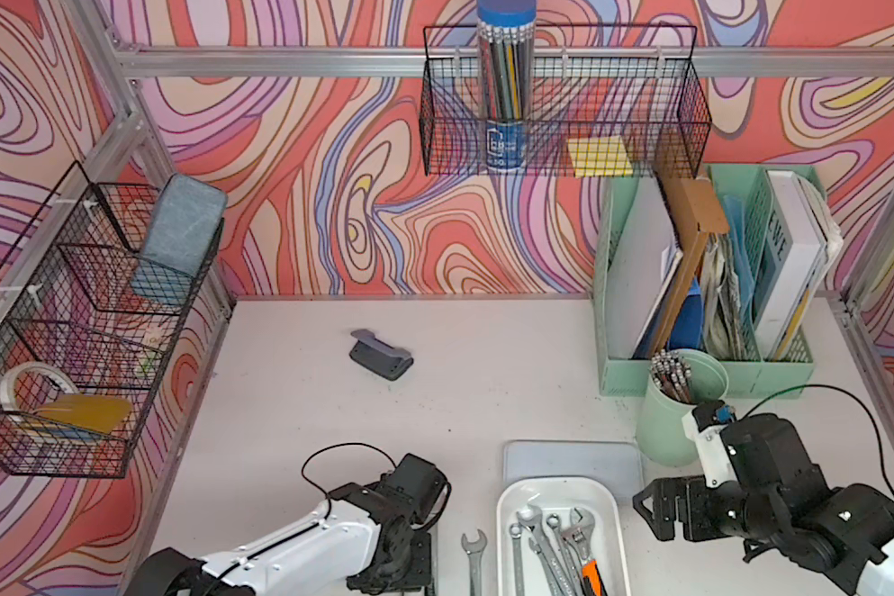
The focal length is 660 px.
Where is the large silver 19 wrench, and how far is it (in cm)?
(531, 519), 93.6 cm
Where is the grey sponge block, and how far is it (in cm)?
(188, 214), 82.3 cm
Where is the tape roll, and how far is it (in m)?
(6, 389), 0.668 m
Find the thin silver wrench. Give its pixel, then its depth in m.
(515, 528), 0.930 m
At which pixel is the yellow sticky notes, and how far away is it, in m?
(607, 154), 0.927 m
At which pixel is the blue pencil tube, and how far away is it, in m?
(506, 76), 0.770 m
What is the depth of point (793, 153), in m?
1.032
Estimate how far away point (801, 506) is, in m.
0.594
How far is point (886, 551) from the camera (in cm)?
52.3
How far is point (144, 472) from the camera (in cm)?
101.1
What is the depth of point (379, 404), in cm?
108.4
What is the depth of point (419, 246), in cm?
118.2
